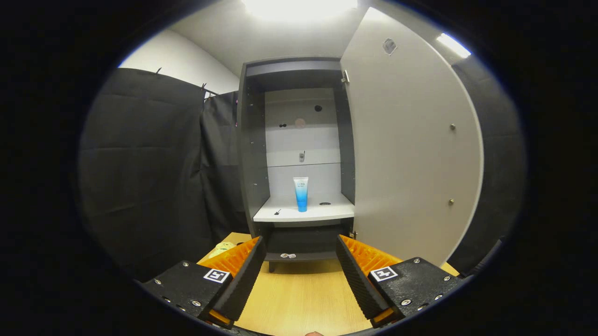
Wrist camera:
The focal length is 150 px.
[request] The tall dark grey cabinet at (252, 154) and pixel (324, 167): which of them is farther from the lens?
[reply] pixel (324, 167)
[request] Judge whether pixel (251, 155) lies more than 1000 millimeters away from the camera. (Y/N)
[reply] N
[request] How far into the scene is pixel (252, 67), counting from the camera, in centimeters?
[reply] 44.1 centimeters
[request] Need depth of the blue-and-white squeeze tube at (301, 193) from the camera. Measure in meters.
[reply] 0.510 meters
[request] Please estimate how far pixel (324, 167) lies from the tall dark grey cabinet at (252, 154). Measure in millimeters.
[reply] 346 millimeters
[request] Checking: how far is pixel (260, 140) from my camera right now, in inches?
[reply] 24.9 inches
